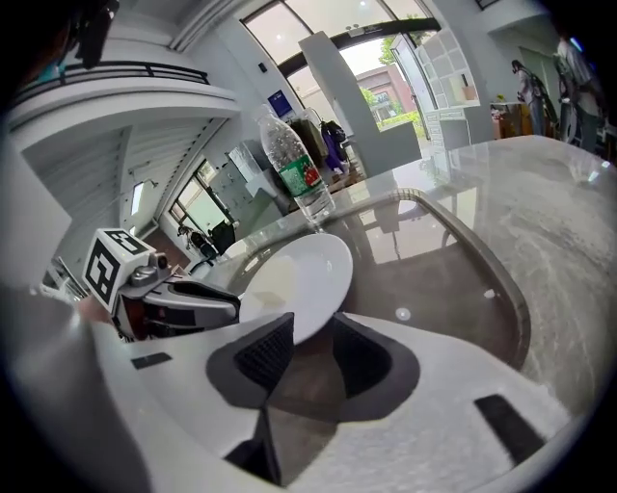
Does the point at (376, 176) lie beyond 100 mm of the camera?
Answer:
yep
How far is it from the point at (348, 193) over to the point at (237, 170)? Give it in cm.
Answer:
approx. 294.4 cm
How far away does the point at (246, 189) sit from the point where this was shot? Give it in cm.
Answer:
approx. 271.9 cm
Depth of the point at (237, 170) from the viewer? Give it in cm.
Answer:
approx. 251.2 cm
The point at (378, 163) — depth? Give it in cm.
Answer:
approx. 129.5 cm
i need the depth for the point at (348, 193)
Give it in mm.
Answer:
approx. 324 mm
